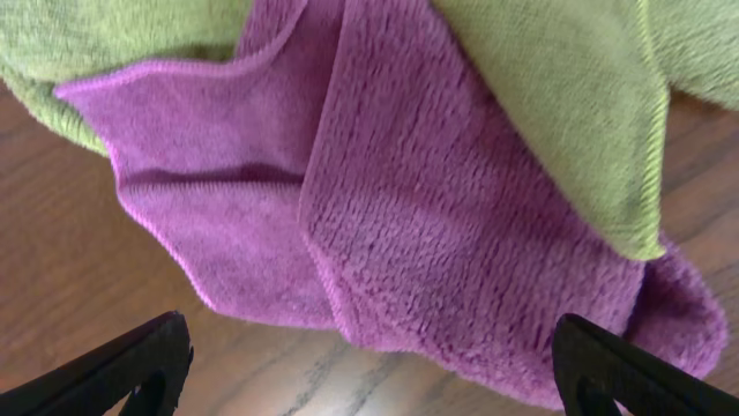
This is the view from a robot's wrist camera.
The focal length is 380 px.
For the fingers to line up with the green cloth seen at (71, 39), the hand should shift 11.9 cm to the left.
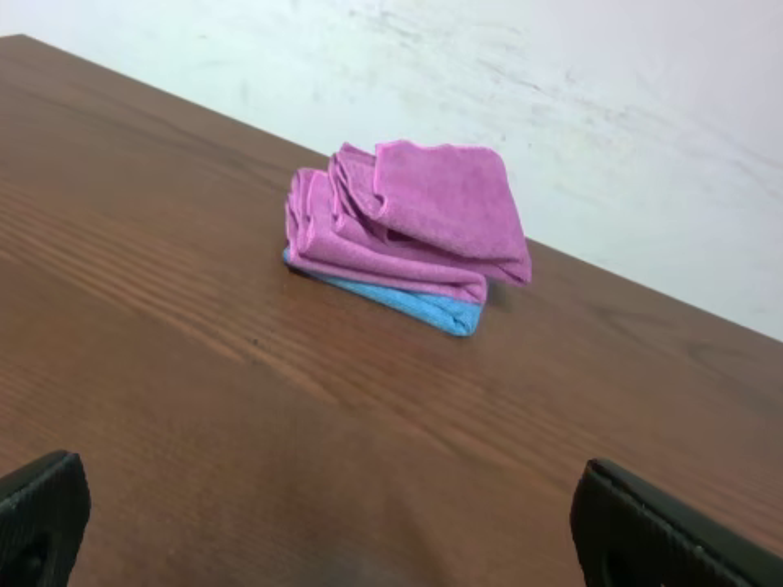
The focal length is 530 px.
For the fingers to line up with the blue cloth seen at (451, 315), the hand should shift 9.4 cm to the right.
